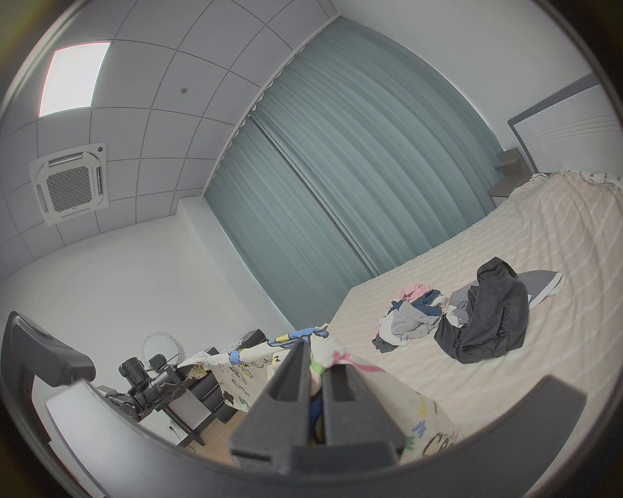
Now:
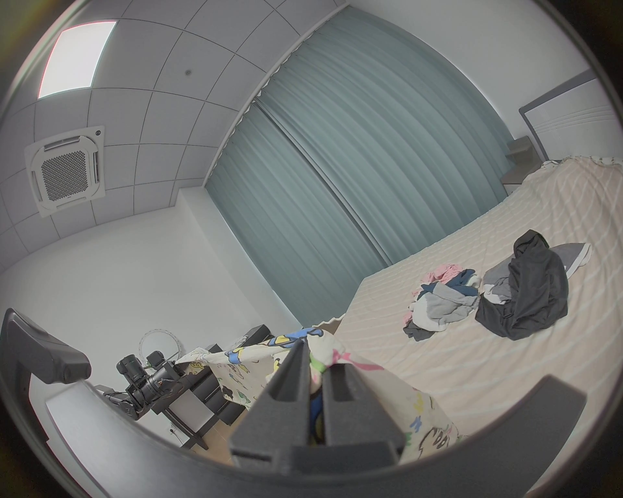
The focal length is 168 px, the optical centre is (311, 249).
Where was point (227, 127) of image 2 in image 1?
[224, 140]
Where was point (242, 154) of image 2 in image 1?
[239, 166]
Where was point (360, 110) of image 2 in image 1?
[348, 126]
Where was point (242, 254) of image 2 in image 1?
[240, 261]
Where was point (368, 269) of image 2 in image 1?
[357, 279]
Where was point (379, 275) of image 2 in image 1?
[364, 285]
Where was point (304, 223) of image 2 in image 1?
[297, 234]
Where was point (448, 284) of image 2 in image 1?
[413, 303]
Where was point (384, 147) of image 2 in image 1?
[370, 162]
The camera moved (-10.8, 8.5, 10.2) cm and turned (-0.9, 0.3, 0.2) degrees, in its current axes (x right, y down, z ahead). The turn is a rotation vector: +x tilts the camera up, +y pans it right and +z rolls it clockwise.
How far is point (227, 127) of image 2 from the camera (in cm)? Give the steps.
In image 1: (224, 140)
Lens distortion: too large to triangulate
Depth by eye ≈ 180.9 cm
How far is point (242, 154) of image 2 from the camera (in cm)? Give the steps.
In image 1: (239, 166)
Lens distortion: too large to triangulate
Depth by eye ≈ 195.5 cm
